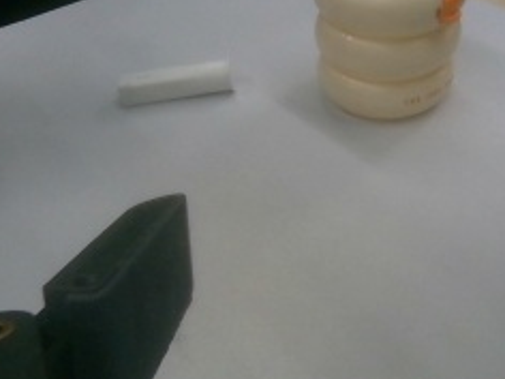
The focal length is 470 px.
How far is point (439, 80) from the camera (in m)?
0.327
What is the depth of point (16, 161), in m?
0.334
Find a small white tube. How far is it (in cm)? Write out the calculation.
Position in the image: (167, 84)
Edge pixels: (119, 91), (229, 74)
Size in pixels = sqrt((229 - 119)^2 + (91 - 74)^2) = 111 px
Actual size: about 8.7 cm
Distance from the camera = focal length * actual size / size in pixels = 470 * 8.7 / 111 = 36.8 cm
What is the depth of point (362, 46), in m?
0.304
